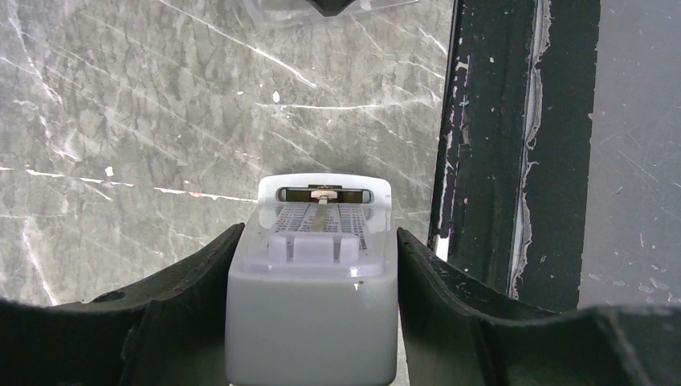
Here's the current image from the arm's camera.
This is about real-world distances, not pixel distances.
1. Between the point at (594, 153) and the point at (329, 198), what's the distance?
roughly 22.9 cm
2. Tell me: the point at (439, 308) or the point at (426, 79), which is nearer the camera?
Closer: the point at (439, 308)
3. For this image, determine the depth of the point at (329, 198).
Roughly 20.1 cm from the viewpoint.
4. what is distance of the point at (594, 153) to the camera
The camera is 27.8 cm from the point at (594, 153).
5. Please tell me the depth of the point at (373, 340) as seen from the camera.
Maybe 7.5 cm.
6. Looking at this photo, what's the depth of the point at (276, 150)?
27.4 cm.
